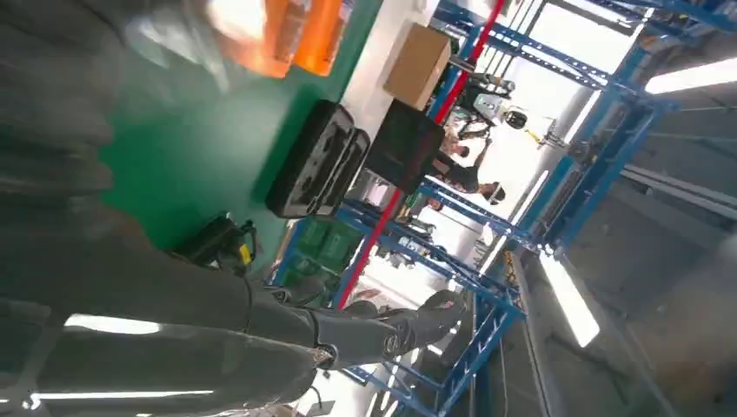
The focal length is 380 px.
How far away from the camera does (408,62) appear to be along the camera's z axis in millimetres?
1145

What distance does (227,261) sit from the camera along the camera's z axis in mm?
578

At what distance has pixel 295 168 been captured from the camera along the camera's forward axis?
740 mm

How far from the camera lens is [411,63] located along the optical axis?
1.14 metres

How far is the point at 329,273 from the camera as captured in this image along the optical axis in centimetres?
318.8

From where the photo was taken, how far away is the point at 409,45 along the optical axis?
1.13m

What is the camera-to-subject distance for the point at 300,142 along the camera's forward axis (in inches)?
29.13

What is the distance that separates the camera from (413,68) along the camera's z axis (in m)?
1.15

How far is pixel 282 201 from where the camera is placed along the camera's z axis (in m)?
0.75
